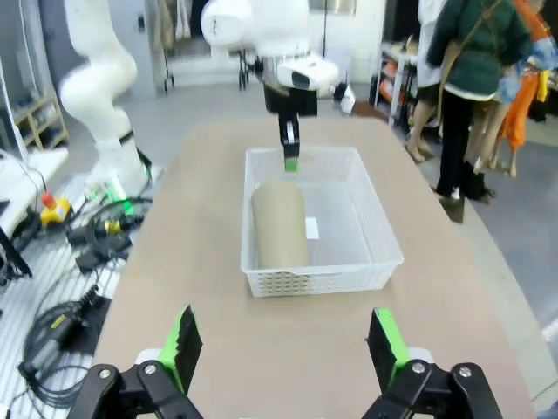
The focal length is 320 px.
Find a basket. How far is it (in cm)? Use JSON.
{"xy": [323, 279], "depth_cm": 41.4}
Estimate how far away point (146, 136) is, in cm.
276.6
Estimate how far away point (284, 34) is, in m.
0.400
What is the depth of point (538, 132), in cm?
321.9
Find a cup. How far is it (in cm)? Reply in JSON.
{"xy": [279, 224], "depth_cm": 44.0}
